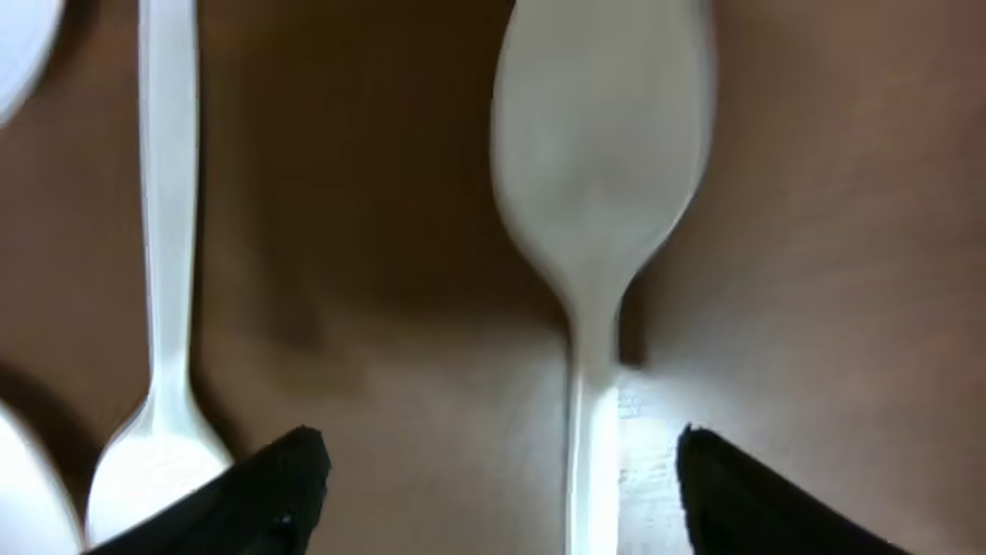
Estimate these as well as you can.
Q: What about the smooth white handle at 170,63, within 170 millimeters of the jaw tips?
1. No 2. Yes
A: 2.
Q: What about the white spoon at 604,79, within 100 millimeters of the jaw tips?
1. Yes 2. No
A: 1.
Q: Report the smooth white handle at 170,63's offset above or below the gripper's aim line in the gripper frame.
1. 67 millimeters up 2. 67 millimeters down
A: 1.
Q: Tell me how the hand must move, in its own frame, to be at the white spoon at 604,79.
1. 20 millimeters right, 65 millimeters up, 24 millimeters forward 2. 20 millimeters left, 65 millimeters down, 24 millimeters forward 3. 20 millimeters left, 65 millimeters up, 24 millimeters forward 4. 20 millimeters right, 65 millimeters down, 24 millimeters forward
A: 1.
